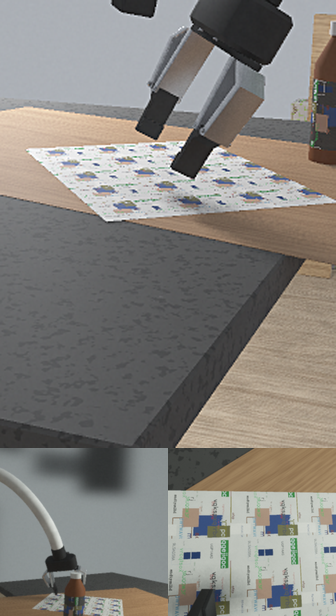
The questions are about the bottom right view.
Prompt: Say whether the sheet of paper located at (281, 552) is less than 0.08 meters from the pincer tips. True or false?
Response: True

